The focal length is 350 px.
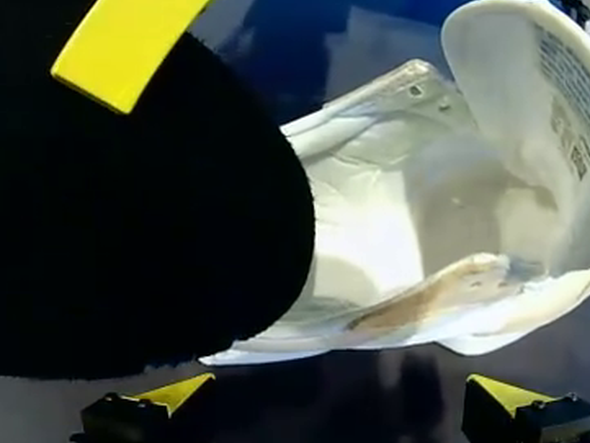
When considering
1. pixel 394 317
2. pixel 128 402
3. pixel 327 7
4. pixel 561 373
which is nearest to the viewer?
pixel 128 402

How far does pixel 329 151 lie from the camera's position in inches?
5.51

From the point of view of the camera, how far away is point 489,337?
160mm

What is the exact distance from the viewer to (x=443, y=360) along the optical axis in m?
0.176

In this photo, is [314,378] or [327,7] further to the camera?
[327,7]

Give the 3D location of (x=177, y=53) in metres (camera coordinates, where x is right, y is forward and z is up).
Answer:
(-0.030, 0.076, 0.042)

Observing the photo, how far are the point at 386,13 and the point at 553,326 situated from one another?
31.2 cm

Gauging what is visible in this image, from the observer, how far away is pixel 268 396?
17.6cm

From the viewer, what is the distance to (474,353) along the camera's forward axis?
0.557ft

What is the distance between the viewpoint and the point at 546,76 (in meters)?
0.065

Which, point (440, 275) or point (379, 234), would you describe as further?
point (379, 234)

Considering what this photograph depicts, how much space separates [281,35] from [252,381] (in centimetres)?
27.6

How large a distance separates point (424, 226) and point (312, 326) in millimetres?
96

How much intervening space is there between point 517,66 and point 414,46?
0.768 feet

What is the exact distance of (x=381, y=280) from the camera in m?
0.168

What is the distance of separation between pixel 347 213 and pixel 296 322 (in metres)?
0.073

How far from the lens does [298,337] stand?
0.355 ft

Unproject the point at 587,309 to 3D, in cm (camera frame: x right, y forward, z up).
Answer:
(20.7, 17.5, -6.0)

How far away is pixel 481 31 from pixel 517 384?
19.9 cm

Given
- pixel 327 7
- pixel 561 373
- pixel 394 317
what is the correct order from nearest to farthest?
pixel 394 317
pixel 561 373
pixel 327 7

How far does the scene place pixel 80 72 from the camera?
5.5cm

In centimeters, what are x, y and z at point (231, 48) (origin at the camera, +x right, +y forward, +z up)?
(-6.1, 27.8, 15.4)
